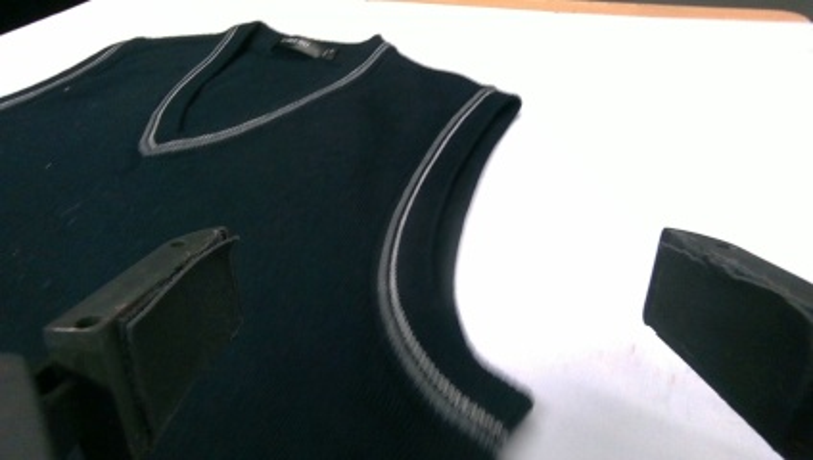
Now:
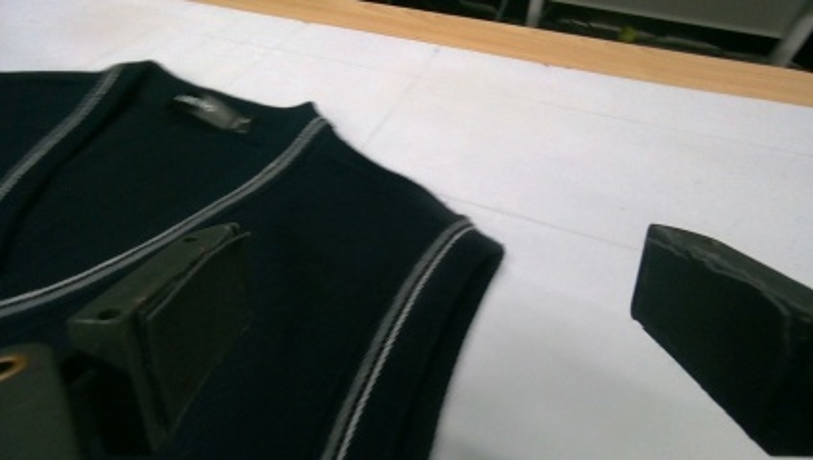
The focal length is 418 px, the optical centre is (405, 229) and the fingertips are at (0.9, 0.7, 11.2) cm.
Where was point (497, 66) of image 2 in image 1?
[517, 11]
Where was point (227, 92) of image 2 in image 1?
[316, 38]
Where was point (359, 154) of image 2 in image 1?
[415, 61]
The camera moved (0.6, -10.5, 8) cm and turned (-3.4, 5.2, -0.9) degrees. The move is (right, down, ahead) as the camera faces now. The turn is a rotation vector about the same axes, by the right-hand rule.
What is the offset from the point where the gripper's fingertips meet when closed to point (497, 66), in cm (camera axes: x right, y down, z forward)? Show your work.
In image 1: (517, 11)
Lens distortion: small
Corrected for the turn = (517, 11) rotated by (3.4, -5.2, 0.9) degrees = (484, -15)
Shift in y = -15 - 66 = -81 px
Pixels from centre = -15 - 229 = -244 px
Depth = (focal length * move down - pixels from centre * move ahead) / shift = (418 * (-10.5) - (-244) * 8) / (-81) = (-4389 - (-1952)) / (-81) = -2437 / (-81) = 30.1 cm
Right of the camera = (x - centre x) * depth / focal length = (497 - 405) * 30.1 / 418 = 6.6 cm
Down from the camera = (y - centre y) * depth / focal length = (66 - 229) * 30.1 / 418 = -11.7 cm
Offset = (right, down, depth) - fingertips = (6.6, -11.7, 30.1) - (0.9, 0.7, 11.2) = (5.7, -12.4, 18.9) cm
Between the fingers? no
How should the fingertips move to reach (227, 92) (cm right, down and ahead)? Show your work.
In image 1: (316, 38)
Lens distortion: small
Corrected for the turn = (316, 38) rotated by (3.4, -5.2, 0.9) degrees = (275, 0)
Shift in y = 0 - 92 = -92 px
Pixels from centre = 0 - 229 = -229 px
Depth = (focal length * move down - pixels from centre * move ahead) / shift = (418 * (-10.5) - (-229) * 8) / (-92) = (-4389 - (-1832)) / (-92) = -2557 / (-92) = 27.8 cm
Right of the camera ~ -12.0 cm
Down from the camera ~ -9.2 cm
Offset = (right, down, depth) - fingertips = (-12.0, -9.2, 27.8) - (0.9, 0.7, 11.2) = (-12.9, -9.9, 16.6) cm
Between the fingers? no
